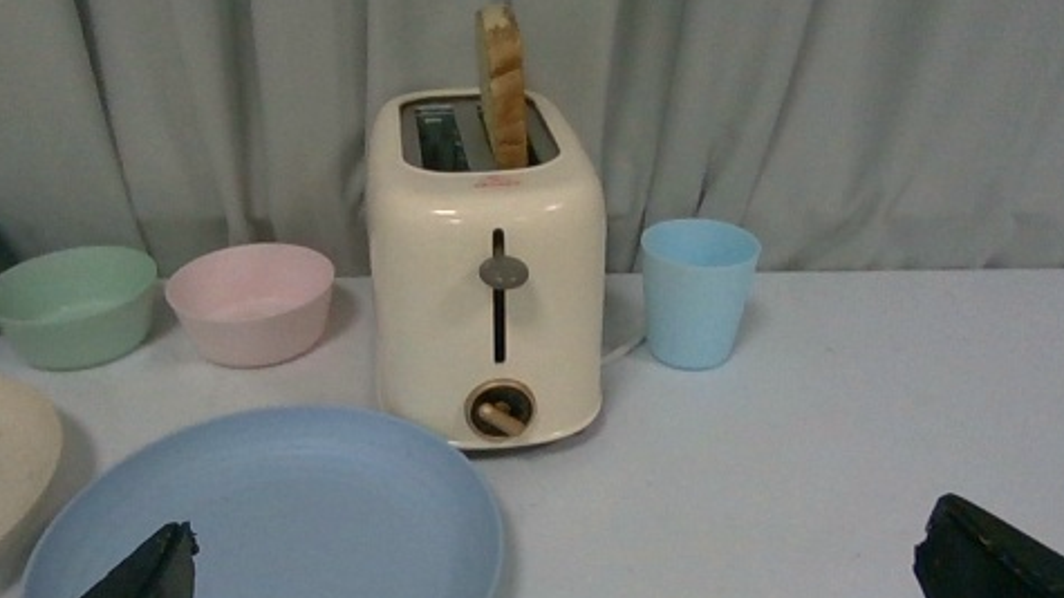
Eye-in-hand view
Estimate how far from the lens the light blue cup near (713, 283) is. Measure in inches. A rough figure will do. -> ~22 inches
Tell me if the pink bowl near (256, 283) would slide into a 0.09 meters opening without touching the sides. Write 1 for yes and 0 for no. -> 0
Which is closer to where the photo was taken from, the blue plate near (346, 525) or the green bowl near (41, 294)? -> the blue plate
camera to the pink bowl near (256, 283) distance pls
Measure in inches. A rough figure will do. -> ~27 inches
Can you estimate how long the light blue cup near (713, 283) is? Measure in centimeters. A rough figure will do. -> ~10 centimeters
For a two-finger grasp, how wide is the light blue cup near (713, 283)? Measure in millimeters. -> ~65 millimeters
